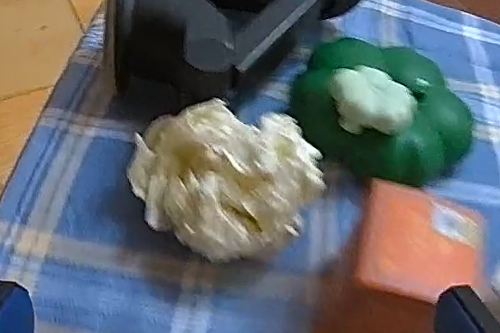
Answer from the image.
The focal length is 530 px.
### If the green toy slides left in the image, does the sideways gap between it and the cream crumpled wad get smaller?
Yes

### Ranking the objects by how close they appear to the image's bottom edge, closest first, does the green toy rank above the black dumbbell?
Yes

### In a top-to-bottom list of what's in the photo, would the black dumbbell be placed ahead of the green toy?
Yes

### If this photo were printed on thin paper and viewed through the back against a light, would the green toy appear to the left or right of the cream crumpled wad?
Left

